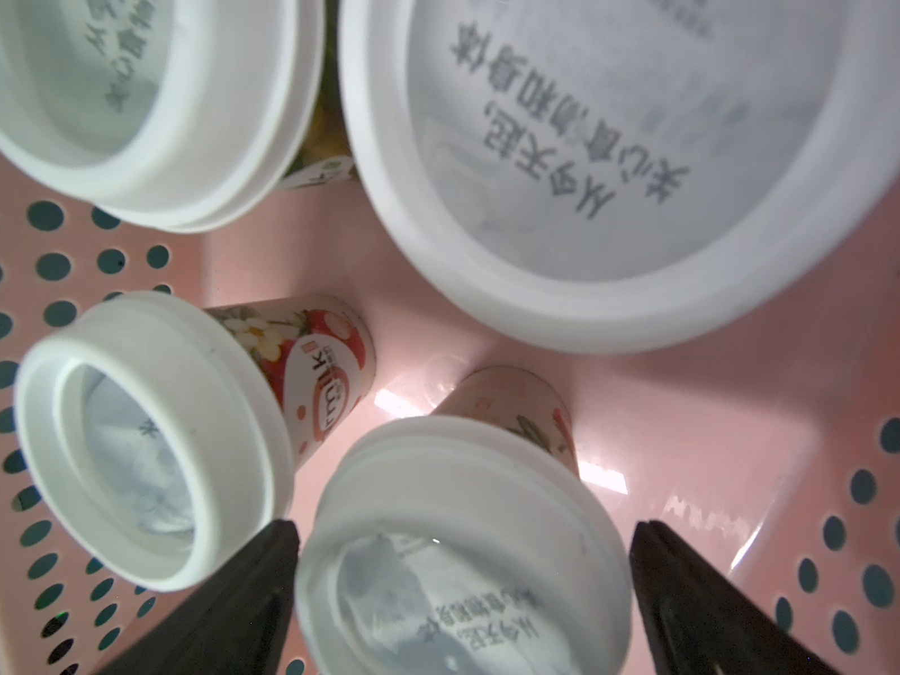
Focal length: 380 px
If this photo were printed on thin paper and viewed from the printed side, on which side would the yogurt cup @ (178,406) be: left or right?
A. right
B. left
B
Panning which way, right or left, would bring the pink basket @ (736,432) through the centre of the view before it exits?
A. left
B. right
B
